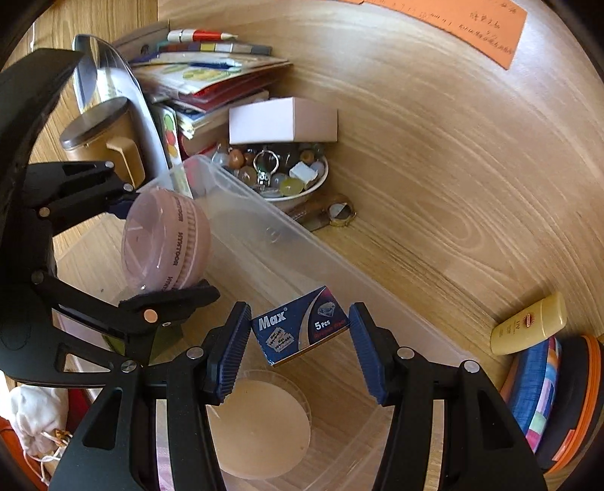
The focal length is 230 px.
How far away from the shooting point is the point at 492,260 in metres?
0.173

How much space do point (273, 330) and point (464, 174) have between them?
0.611 feet

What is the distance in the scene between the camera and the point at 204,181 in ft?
0.618

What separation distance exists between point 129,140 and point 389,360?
0.251 meters

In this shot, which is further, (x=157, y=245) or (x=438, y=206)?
(x=438, y=206)

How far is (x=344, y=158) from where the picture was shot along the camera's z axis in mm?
217

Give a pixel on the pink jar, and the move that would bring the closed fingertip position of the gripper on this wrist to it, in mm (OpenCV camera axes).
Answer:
(166,242), offset (-63, -41, -31)

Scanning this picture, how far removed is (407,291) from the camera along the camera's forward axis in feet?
0.691

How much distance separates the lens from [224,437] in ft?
0.252

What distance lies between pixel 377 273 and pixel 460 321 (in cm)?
11.2

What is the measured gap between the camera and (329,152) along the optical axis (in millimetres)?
221

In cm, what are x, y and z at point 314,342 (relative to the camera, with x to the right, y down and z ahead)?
(0.8, 4.6, 11.2)

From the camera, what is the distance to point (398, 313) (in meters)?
0.120

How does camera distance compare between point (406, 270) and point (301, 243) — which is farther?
point (406, 270)

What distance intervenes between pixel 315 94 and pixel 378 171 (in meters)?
0.096

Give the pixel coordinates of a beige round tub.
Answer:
(261, 427)

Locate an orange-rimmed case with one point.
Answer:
[578,408]

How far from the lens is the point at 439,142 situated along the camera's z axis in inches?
5.84

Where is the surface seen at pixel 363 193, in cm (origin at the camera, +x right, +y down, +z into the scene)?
(6.7, -5.9, 22.8)

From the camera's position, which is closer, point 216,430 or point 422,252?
point 216,430
